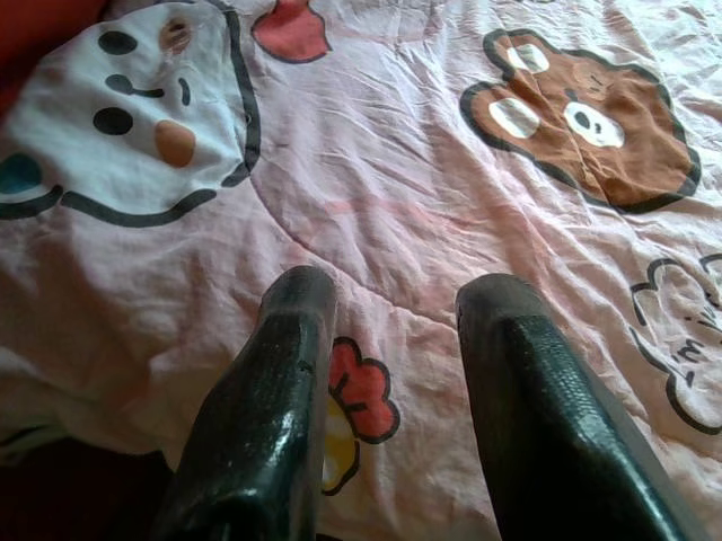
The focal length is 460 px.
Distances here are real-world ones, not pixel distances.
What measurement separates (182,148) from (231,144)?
30 mm

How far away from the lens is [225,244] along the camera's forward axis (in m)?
0.257

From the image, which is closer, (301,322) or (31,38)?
(301,322)

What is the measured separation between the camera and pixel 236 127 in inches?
11.81

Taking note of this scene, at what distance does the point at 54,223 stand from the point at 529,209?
0.290m

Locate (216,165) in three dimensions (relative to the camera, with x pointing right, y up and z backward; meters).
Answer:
(-0.091, 0.066, -0.283)

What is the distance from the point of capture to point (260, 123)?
1.005 ft

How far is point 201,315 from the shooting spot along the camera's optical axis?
0.788 ft

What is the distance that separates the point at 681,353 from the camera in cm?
26.3

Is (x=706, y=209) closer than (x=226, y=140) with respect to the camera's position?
No

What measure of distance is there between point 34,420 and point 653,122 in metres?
0.509

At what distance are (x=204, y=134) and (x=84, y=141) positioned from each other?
0.226ft

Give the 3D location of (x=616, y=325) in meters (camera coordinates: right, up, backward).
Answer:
(0.148, -0.032, -0.262)

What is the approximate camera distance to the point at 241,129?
0.301 m

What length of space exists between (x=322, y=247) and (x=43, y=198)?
15.7cm

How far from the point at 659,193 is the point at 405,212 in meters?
0.203

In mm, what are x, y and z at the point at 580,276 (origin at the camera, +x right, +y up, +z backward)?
(136, -4, -281)

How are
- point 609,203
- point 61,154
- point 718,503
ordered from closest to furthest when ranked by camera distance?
point 718,503 < point 61,154 < point 609,203

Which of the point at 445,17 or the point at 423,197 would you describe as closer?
the point at 423,197

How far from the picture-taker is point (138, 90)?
0.943 ft

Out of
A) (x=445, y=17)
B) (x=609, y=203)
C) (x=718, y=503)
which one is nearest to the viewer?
(x=718, y=503)

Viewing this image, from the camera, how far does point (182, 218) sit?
0.858 ft

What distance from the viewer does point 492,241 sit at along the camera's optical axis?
0.286m
